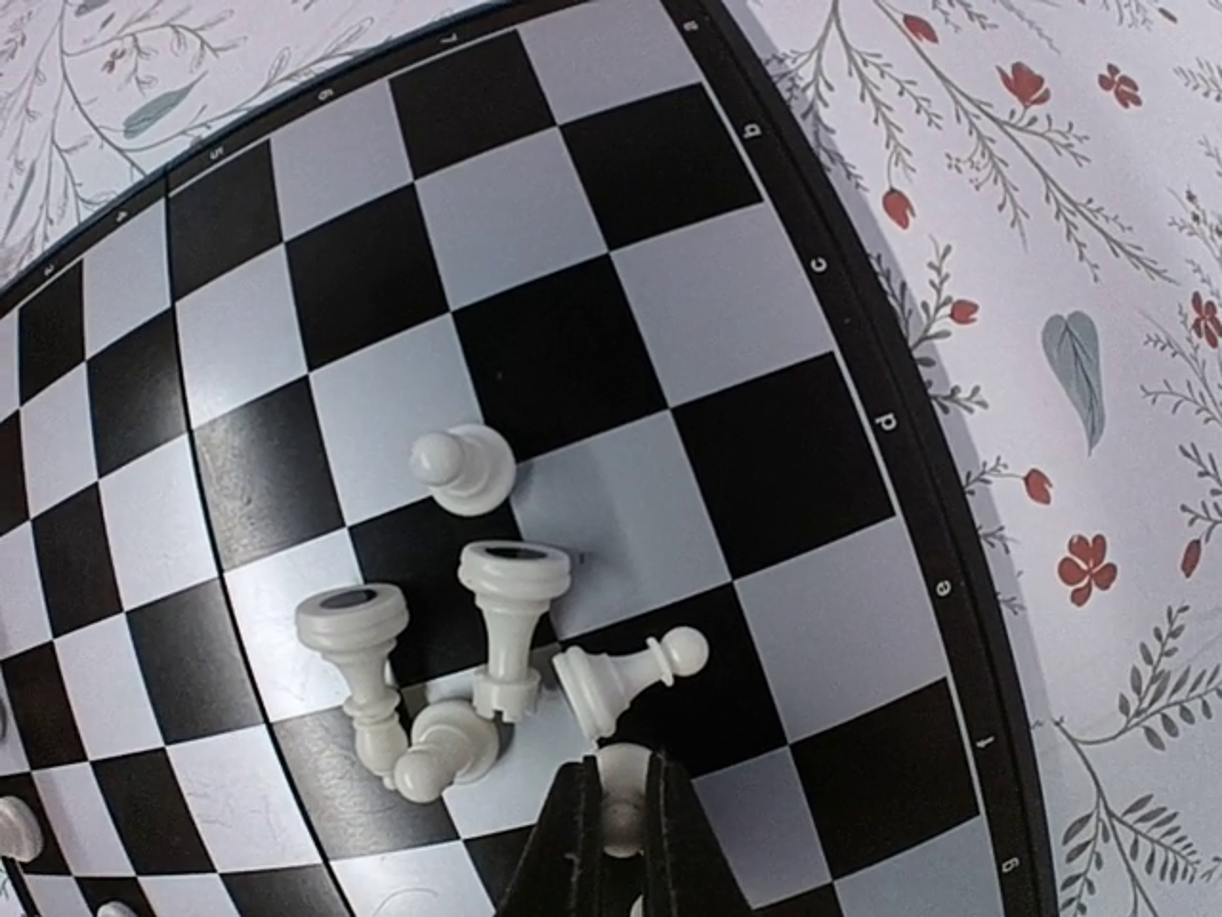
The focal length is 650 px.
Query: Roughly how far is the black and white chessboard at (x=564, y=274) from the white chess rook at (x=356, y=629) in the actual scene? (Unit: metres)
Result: It comes to 0.072 m.
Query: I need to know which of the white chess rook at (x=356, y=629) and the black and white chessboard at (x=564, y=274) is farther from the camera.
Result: That's the black and white chessboard.
